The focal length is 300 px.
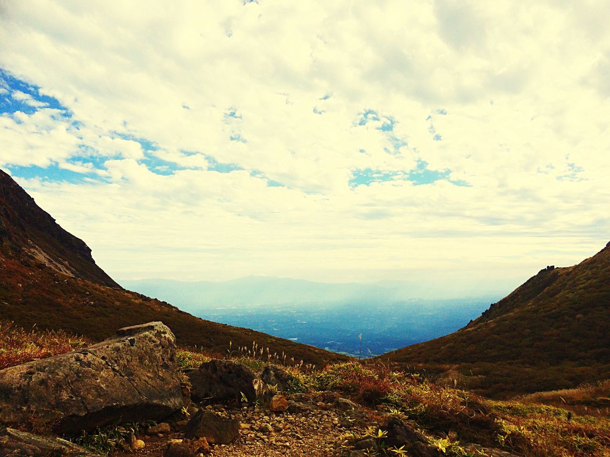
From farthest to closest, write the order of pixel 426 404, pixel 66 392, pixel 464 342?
pixel 464 342, pixel 426 404, pixel 66 392

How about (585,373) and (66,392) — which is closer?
(66,392)

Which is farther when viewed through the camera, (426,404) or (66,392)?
(426,404)

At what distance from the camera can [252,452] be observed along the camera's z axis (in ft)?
20.5

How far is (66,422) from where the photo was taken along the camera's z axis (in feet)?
18.5

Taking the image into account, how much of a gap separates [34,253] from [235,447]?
9727cm

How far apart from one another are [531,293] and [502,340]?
29064 mm

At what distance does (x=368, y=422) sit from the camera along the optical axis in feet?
26.4

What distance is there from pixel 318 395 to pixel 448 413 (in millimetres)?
4060

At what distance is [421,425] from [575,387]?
120 feet

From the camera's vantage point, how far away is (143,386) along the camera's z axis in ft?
23.9

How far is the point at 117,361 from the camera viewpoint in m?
7.20

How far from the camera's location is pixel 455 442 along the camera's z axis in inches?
260

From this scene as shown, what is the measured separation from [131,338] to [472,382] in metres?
41.0

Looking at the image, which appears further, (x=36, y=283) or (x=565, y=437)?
(x=36, y=283)

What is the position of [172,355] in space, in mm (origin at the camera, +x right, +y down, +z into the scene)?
(-4029, 3855, 8992)

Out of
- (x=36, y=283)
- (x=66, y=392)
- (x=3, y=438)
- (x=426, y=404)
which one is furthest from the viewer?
(x=36, y=283)

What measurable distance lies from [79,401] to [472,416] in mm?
9412

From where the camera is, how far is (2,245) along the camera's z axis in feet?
196

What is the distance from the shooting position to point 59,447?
4672 millimetres

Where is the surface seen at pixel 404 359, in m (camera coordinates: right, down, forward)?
(19.69, 25.89, 58.41)

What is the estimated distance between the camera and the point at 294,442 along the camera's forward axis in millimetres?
6789

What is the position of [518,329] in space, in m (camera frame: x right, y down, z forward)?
(39.46, 18.61, 54.69)
